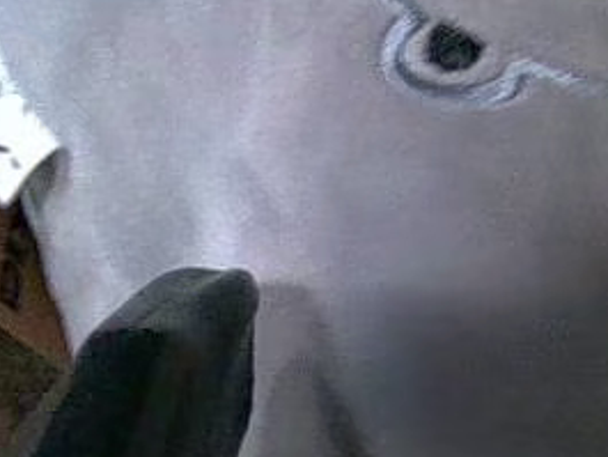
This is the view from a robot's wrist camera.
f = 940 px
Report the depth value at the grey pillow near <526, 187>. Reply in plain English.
The depth is 12.0 centimeters.
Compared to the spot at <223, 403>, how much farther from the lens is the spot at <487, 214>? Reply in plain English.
Around 2.6 centimeters, I think.
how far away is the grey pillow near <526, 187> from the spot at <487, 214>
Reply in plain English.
That's roughly 0.7 centimeters.
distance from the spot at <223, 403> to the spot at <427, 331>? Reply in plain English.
I'd say 3.3 centimeters.
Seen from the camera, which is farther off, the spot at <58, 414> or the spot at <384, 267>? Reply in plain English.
The more distant is the spot at <384, 267>.
